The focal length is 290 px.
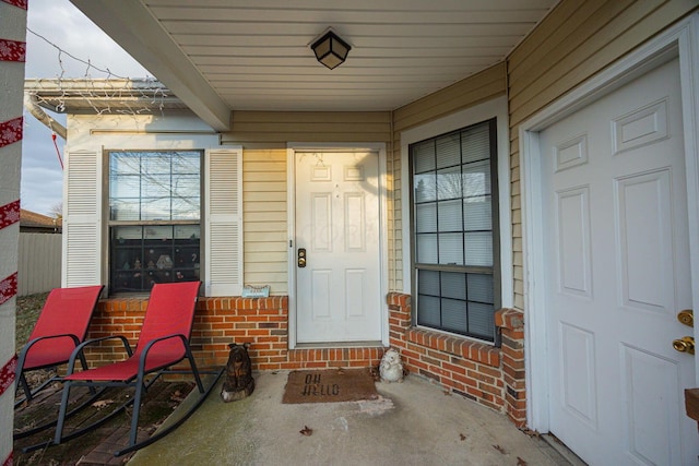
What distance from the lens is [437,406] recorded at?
2139mm

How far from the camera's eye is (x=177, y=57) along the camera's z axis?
1.90 metres

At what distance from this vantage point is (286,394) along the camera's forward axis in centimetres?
232

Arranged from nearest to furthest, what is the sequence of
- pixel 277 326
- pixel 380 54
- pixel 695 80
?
pixel 695 80 < pixel 380 54 < pixel 277 326

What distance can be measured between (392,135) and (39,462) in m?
3.41

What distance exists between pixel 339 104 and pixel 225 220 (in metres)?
1.56

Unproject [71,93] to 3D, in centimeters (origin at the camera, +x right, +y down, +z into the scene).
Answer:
(-252, -127, 260)

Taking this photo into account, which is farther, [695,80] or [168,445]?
[168,445]

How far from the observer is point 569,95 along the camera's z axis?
1556mm

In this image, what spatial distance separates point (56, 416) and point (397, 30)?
11.7 feet

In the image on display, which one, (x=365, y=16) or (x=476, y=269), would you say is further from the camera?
(x=476, y=269)

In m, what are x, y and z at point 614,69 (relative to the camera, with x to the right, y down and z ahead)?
(1.21, -0.75, 1.31)

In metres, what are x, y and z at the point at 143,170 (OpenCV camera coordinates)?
(-2.02, -0.61, 2.82)

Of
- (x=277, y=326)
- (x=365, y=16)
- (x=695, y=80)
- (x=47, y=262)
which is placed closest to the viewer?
(x=695, y=80)

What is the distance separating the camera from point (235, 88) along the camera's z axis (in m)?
2.41

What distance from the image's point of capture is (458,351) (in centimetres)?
225

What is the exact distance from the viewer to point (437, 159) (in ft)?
8.36

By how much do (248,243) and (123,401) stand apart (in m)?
1.56

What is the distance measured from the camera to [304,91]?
2447 millimetres

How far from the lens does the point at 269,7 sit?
1.58m

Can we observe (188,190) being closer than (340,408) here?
No

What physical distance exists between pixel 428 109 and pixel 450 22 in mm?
857

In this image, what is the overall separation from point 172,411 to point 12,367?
1.64 meters
